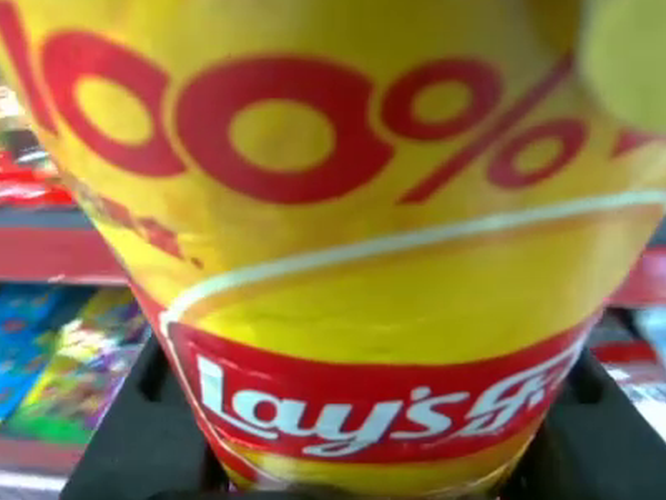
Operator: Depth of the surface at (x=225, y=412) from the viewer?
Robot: It's 63 mm away.
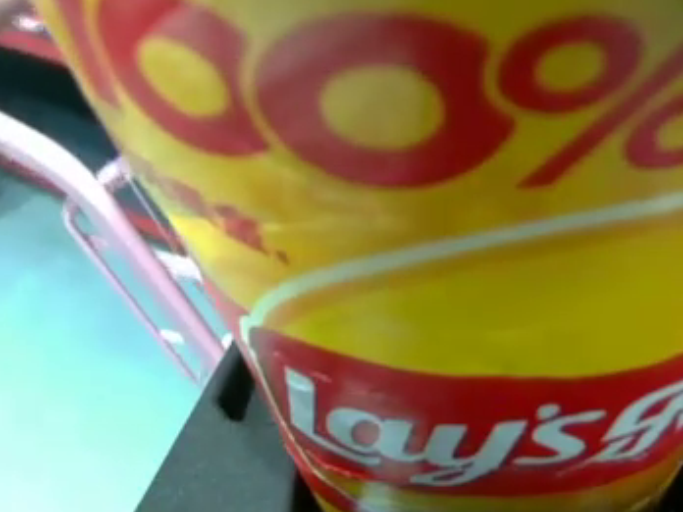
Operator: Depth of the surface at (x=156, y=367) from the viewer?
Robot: It's 1352 mm away.
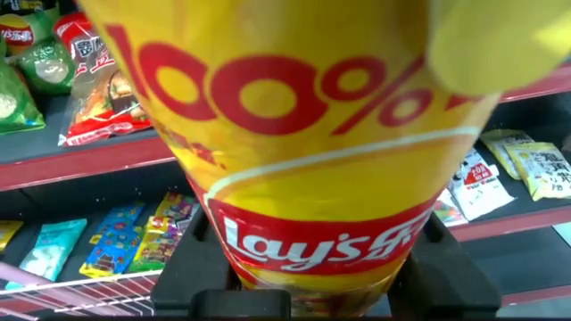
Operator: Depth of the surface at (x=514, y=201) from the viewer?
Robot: It's 712 mm away.
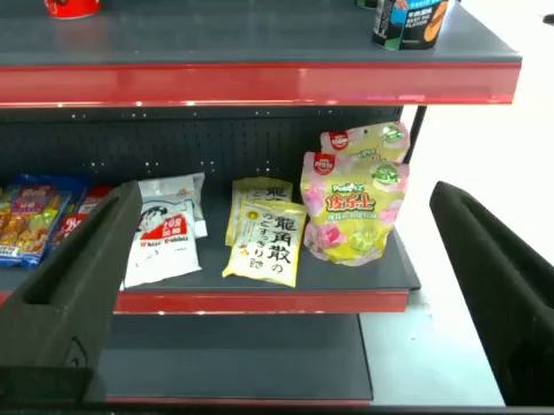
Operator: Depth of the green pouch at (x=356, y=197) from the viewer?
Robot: It's 637 mm away.
